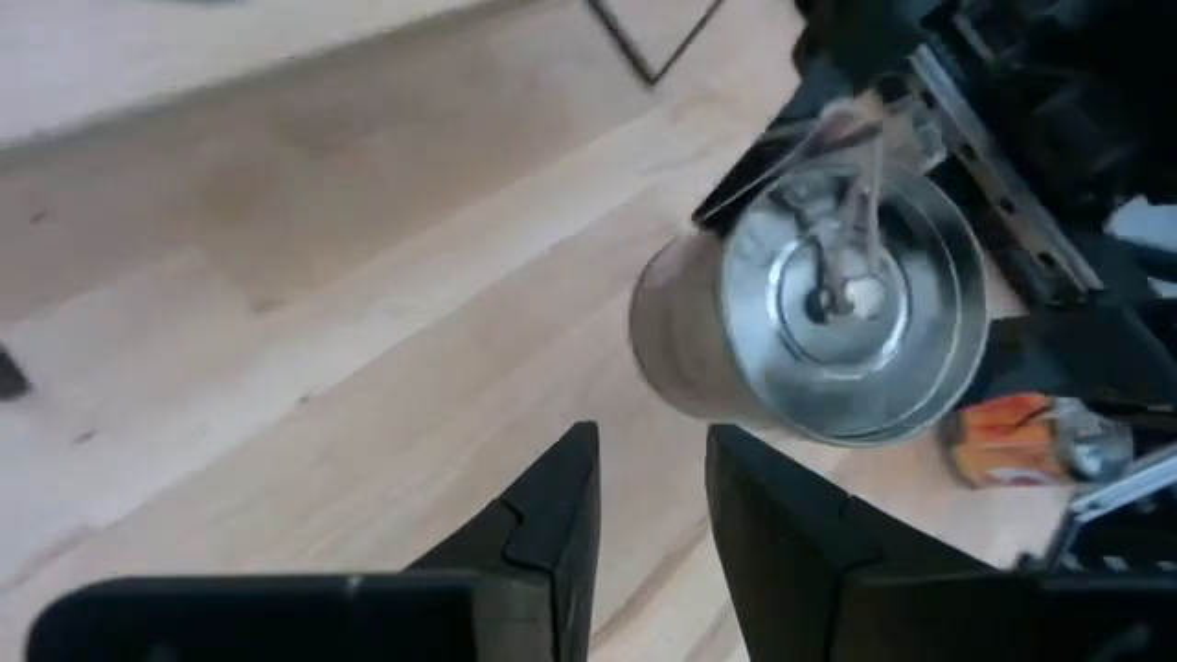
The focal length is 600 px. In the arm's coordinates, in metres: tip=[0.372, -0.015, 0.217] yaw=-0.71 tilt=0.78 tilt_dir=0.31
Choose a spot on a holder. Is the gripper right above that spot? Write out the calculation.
Holder: pixel (808, 315)
Spot straight below the gripper: (412, 490)
Gap right in the image ≈ 0.064 m
Gap up in the image ≈ 0.039 m
Image right, in the arm's axes = (cos(yaw), sin(yaw)) = (cos(-0.71), sin(-0.71)) = (0.758, -0.652)
Image up, in the arm's axes = (-sin(yaw), cos(yaw)) = (0.652, 0.758)
Move = gap right · image right + gap up · image up = 0.064 · (0.758, -0.652) + 0.039 · (0.652, 0.758) = (0.074, -0.012) m
Goal = tip + move = (0.372, -0.015) + (0.074, -0.012) = (0.446, -0.027) m
Distance to move = √(0.074² + (-0.012)²) = 0.075 m
Lined up (within 0.02 m)? 0.075 ≥ 0.02, so no
